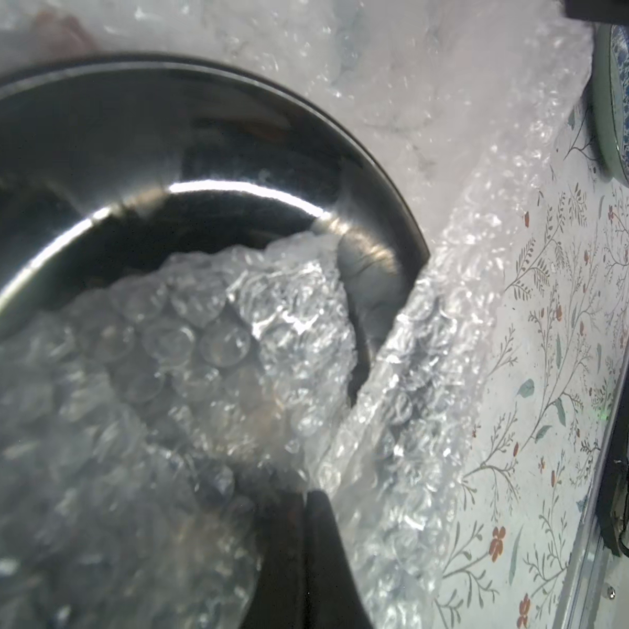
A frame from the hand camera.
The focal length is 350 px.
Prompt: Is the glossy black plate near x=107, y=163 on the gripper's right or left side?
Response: left

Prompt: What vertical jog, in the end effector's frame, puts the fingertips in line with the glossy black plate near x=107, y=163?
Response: up: 3.2 inches

